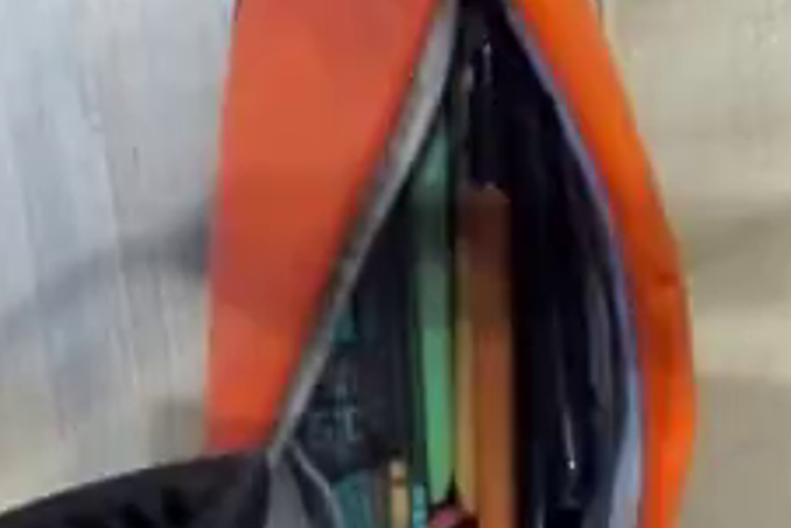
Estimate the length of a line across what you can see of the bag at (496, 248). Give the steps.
True size ≈ 9.8 cm
Edges: (215, 248), (673, 248)
Apparent size = 673 − 215 = 458 px
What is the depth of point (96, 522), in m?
0.162
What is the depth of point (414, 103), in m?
0.247
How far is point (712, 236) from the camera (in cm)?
35.4
